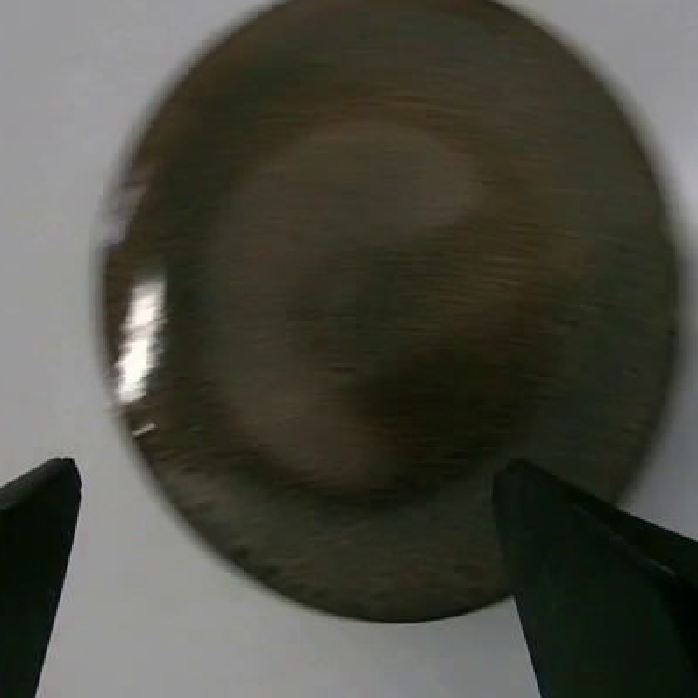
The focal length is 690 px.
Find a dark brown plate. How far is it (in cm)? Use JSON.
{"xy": [393, 270], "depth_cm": 27.0}
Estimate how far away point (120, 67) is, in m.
0.32
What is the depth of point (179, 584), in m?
0.34
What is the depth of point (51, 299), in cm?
36.5
